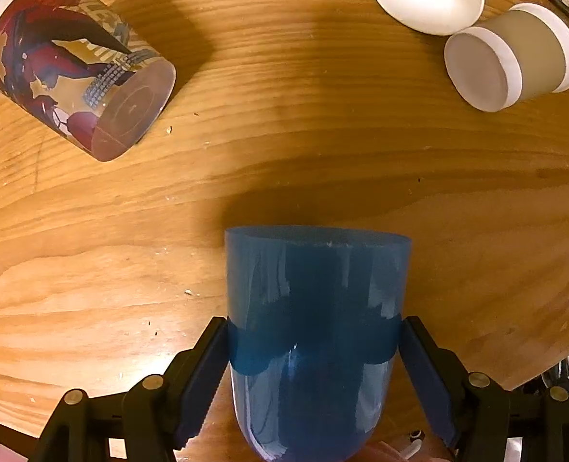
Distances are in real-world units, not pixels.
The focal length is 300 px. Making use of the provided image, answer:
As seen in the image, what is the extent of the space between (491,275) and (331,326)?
138mm

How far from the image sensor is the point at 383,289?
0.087 metres

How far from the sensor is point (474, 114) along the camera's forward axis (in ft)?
0.508

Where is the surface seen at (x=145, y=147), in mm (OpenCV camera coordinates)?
(-75, -45, 144)

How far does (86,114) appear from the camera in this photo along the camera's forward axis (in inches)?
3.62

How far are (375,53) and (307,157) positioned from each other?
0.082 m

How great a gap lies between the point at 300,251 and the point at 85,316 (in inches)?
5.70

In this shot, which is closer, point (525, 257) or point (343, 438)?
point (343, 438)

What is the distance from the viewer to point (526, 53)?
0.330ft

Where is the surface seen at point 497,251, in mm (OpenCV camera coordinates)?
(136, 12, 155)

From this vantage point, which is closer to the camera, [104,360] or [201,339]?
[201,339]

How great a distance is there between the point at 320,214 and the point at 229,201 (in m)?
0.046

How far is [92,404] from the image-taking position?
0.212 feet

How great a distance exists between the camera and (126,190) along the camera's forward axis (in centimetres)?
14.4

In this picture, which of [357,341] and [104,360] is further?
[104,360]

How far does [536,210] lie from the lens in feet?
0.518

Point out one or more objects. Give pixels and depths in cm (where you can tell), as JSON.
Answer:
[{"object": "wooden table", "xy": [312, 126], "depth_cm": 14.9}, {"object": "printed cup", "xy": [70, 67]}, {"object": "translucent blue plastic cup", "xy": [316, 337], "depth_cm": 8.3}, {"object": "brown-sleeved cup", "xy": [514, 58], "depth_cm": 10.1}]

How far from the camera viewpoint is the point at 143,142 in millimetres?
144
